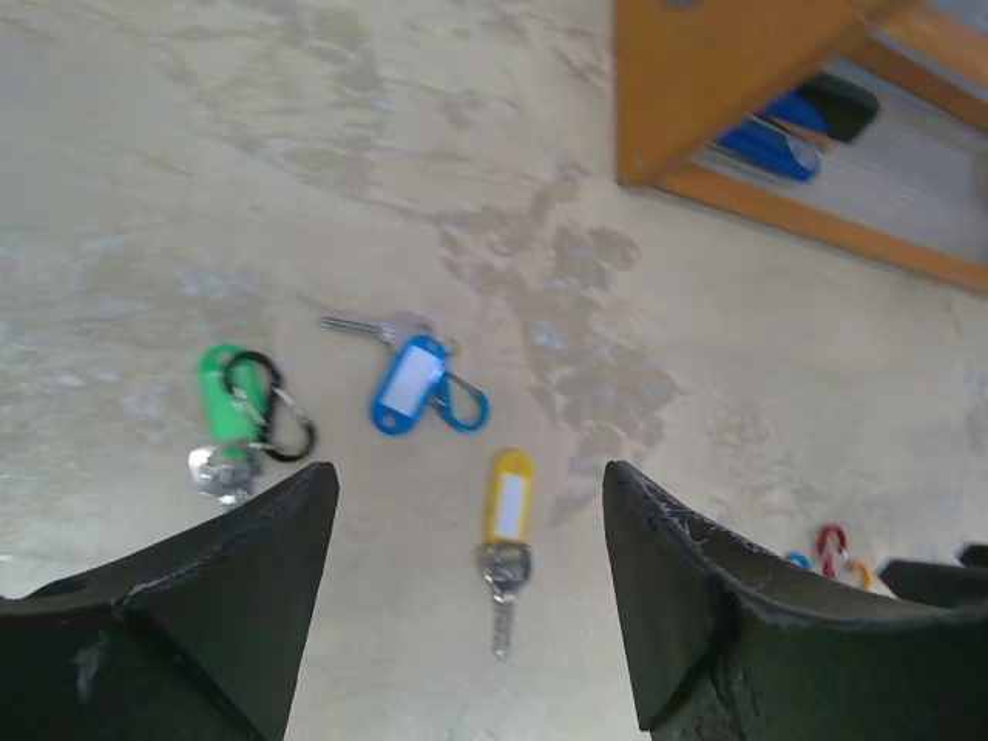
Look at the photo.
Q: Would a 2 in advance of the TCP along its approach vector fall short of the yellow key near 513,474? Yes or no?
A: Yes
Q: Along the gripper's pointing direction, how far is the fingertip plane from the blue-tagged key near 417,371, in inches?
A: 4.1 in
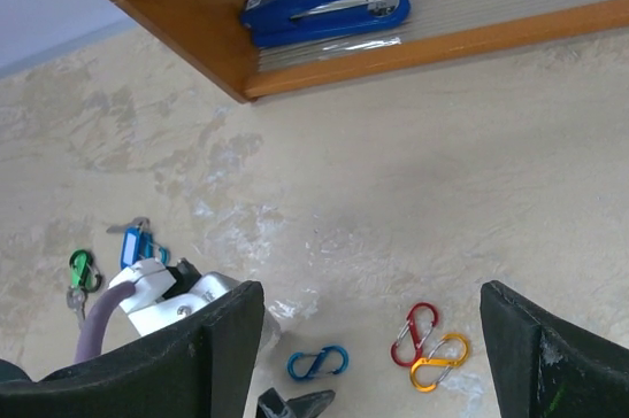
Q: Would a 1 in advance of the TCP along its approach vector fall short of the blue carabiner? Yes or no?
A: Yes
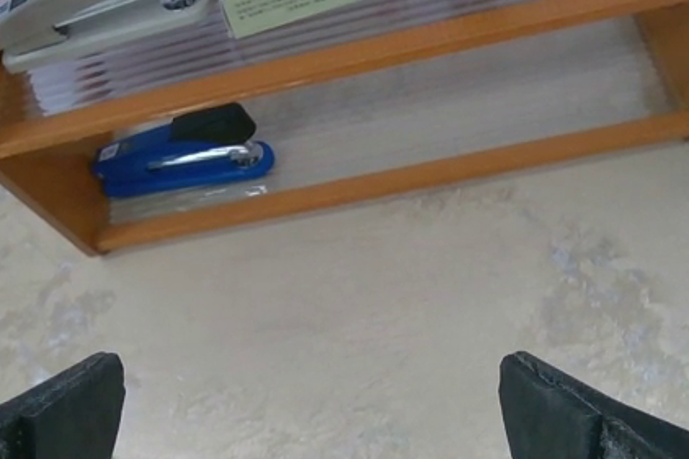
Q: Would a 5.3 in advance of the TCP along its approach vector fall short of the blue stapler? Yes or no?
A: Yes
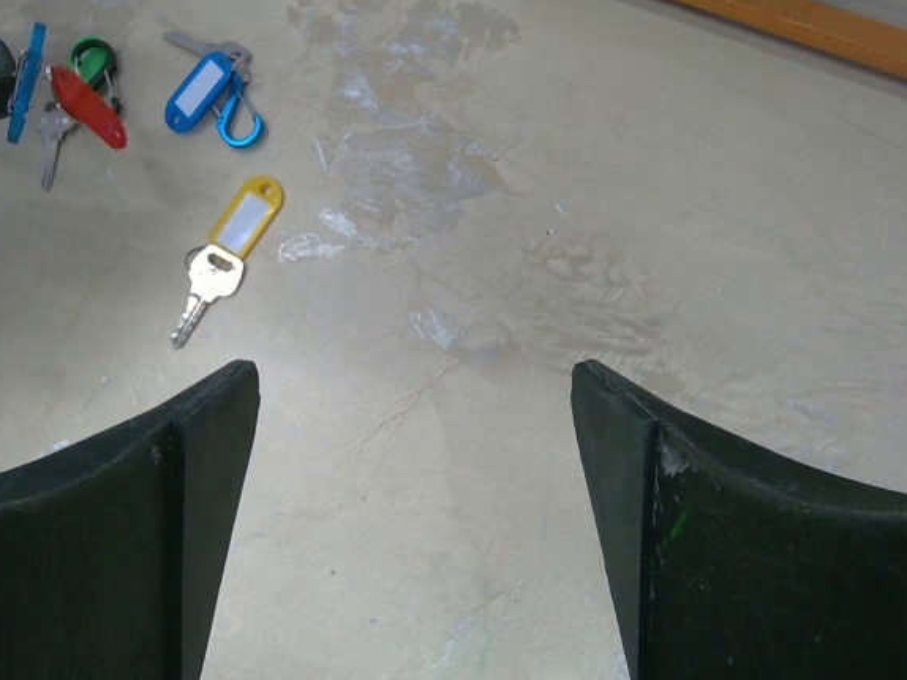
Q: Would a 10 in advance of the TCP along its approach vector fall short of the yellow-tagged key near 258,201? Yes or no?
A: No
